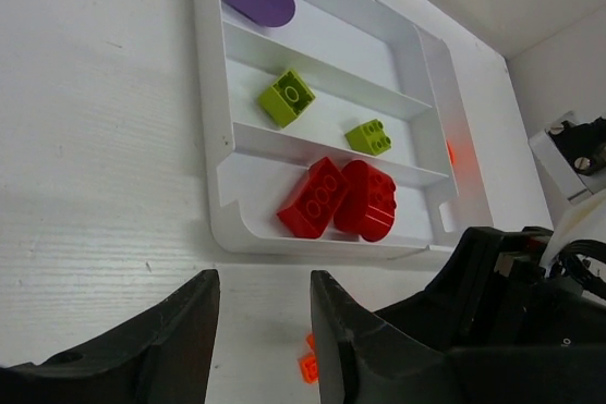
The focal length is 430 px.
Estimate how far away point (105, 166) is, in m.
0.250
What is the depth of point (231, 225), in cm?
26.3
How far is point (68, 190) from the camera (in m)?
0.233
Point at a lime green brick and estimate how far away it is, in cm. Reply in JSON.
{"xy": [288, 96], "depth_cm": 34.1}
